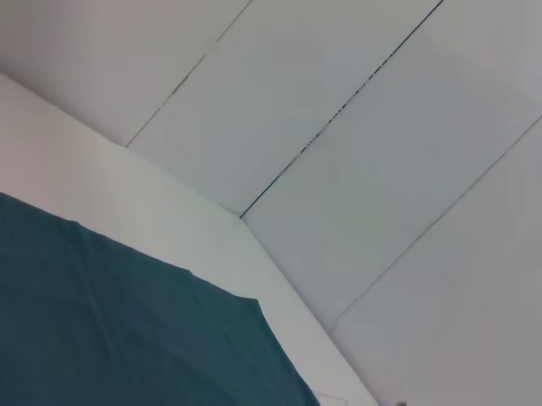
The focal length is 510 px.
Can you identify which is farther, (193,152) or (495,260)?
(193,152)

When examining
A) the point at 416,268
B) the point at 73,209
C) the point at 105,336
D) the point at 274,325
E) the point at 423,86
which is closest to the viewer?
the point at 105,336

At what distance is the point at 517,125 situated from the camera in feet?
3.383

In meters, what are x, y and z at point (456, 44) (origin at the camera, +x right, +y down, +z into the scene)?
(0.433, -0.370, 1.185)

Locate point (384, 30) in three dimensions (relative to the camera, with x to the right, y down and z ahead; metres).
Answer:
(0.275, -0.412, 1.211)

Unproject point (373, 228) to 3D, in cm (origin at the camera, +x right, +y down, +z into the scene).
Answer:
(23.3, 4.8, 111.3)

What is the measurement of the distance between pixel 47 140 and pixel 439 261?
2.390ft

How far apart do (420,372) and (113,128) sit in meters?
0.736

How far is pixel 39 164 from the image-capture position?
0.666m

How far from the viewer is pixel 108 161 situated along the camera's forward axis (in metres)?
0.898

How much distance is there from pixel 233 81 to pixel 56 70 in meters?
0.349

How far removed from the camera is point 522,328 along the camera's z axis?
2.887 ft

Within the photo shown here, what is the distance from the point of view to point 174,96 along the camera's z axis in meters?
1.035

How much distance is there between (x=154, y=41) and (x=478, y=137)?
66.8 centimetres

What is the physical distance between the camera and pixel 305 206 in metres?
1.236

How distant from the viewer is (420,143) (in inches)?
44.63

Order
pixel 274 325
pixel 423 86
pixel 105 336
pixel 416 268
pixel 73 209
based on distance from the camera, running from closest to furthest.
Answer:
pixel 105 336
pixel 73 209
pixel 274 325
pixel 416 268
pixel 423 86

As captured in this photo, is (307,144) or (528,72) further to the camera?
(307,144)

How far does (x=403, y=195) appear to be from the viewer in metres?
1.104

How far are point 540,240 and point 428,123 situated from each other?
1.152ft

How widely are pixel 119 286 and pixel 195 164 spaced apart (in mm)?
628

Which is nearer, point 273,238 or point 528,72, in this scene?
point 528,72

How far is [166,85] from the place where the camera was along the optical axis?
101.2 cm
